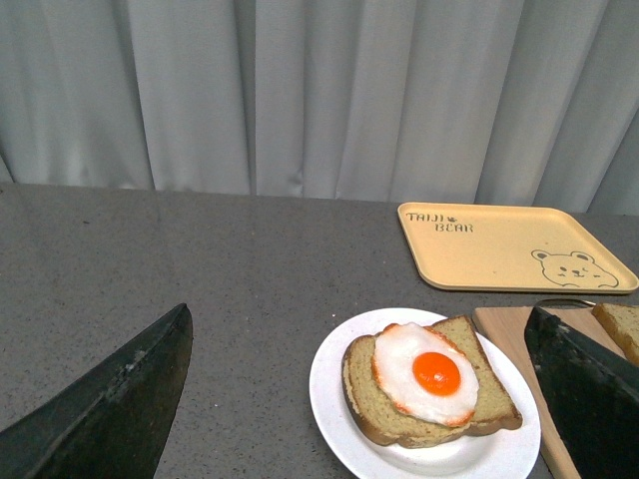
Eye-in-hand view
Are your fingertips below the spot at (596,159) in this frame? yes
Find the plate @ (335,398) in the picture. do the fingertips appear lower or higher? higher
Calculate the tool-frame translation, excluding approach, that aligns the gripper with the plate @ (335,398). 0.5 cm right and 22.9 cm down
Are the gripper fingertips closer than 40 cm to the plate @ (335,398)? yes
